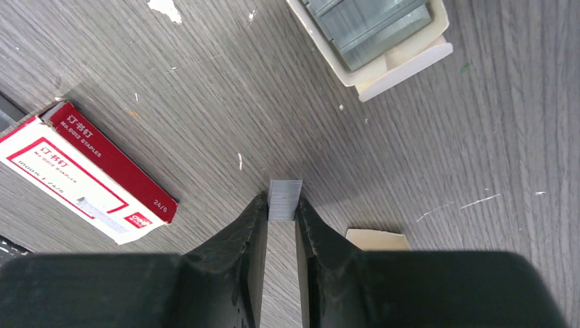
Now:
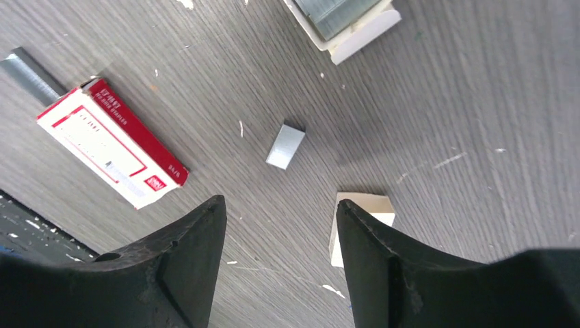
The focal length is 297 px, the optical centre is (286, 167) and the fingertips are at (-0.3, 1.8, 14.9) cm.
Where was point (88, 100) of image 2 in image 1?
[50, 131]
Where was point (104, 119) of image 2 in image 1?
[72, 152]
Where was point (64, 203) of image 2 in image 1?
[35, 229]
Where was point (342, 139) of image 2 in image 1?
[358, 177]
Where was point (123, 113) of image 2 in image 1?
[96, 144]
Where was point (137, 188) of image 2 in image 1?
[117, 224]
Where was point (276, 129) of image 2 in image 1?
[282, 164]
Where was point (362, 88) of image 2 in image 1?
[388, 123]
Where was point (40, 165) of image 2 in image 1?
[3, 191]
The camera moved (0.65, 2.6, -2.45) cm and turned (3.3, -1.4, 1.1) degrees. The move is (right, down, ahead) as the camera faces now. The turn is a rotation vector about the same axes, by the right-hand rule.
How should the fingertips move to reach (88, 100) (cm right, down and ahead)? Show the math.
Same point in image 1: (50, 131)
Lens distortion: small
Without the rotation = (50, 131) rotated by (-3.3, 1.4, -1.1) degrees = (62, 153)
Parallax in y = 153 - 100 = 53 px
Pixels from centre = 153 - 167 = -14 px
Depth = (focal length × move down - pixels from centre × move ahead) / parallax = (297 × 2.6 - (-14) × (-2.45)) / 53 = (772.2 - 34.3) / 53 = 737.9 / 53 = 13.9 cm
Right of the camera = (x - centre x) × depth / focal length = (88 - 286) × 13.9 / 297 = -9.3 cm
Down from the camera = (y - centre y) × depth / focal length = (100 - 167) × 13.9 / 297 = -3.1 cm
Offset = (right, down, depth) - fingertips = (-9.3, -3.1, 13.9) - (-0.3, 1.8, 14.9) = (-9.0, -4.9, -1.0) cm
Between the fingers? no
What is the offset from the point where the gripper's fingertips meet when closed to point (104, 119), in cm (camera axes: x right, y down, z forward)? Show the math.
Same point in image 1: (72, 152)
Lens distortion: small
Without the rotation = (72, 152) rotated by (-3.3, 1.4, -1.1) degrees = (83, 173)
Parallax in y = 173 - 119 = 54 px
Pixels from centre = 173 - 167 = 6 px
Depth = (focal length × move down - pixels from centre × move ahead) / parallax = (297 × 2.6 - 6 × (-2.45)) / 54 = (772.2 - (-14.7)) / 54 = 786.9 / 54 = 14.6 cm
Right of the camera = (x - centre x) × depth / focal length = (104 - 286) × 14.6 / 297 = -8.9 cm
Down from the camera = (y - centre y) × depth / focal length = (119 - 167) × 14.6 / 297 = -2.4 cm
Offset = (right, down, depth) - fingertips = (-8.9, -2.4, 14.6) - (-0.3, 1.8, 14.9) = (-8.6, -4.2, -0.3) cm
Between the fingers? no
